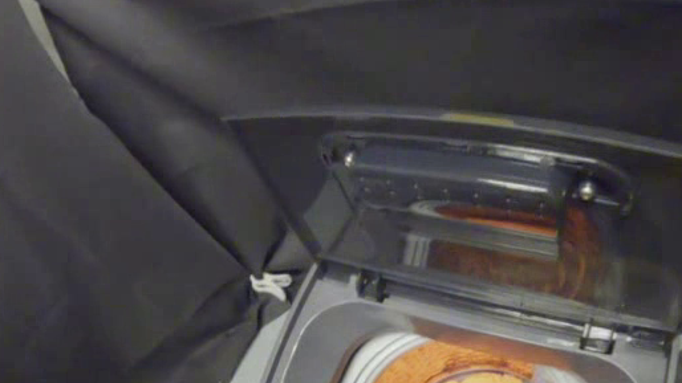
(1) Range to the top-loading washing machine @ <312, 350>? A rough figure will do. Use a full sentence.
Solution: In this image, the depth of the top-loading washing machine @ <312, 350> is roughly 39 cm.
(2) Compared with the spot at <224, 74>, is the spot at <486, 163> farther from the camera?
Solution: No.
(3) Q: distance between the spot at <486, 163> and the top-loading washing machine @ <312, 350>? A rough figure will do. Use a full sentence.
Solution: Taking depth into account, the spot at <486, 163> and the top-loading washing machine @ <312, 350> are 28 cm apart.
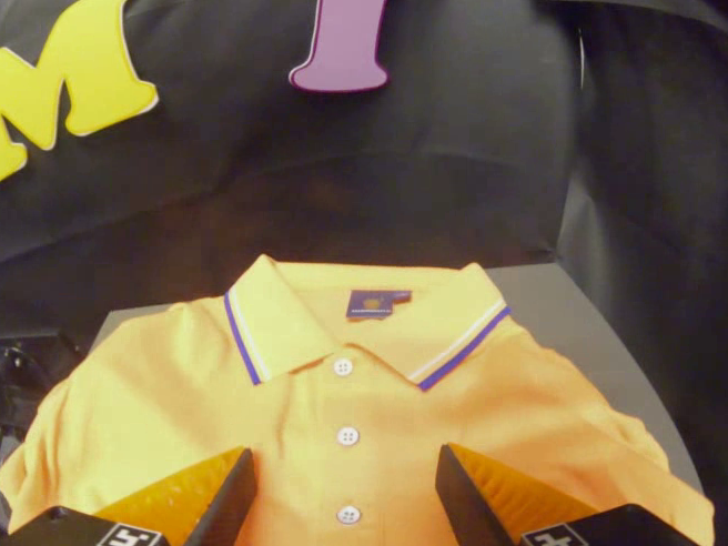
(4) Range to the spot at <438, 258>? A rough figure will do. Use a full sentence.
Solution: In this image, the depth of the spot at <438, 258> is roughly 67 cm.
(5) Compared with the spot at <251, 92>, is the spot at <357, 251> farther from the camera?
Solution: Yes.
(6) Q: distance between the spot at <623, 395> and the spot at <226, 80>? A rough figure will do. Use a full sentence.
Solution: Taking depth into account, the spot at <623, 395> and the spot at <226, 80> are 58 cm apart.
